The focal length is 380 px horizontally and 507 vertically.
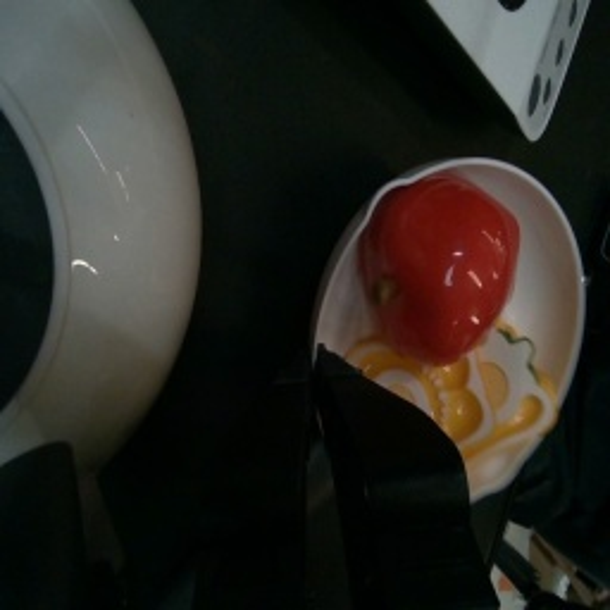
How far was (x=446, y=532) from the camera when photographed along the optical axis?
7.1cm
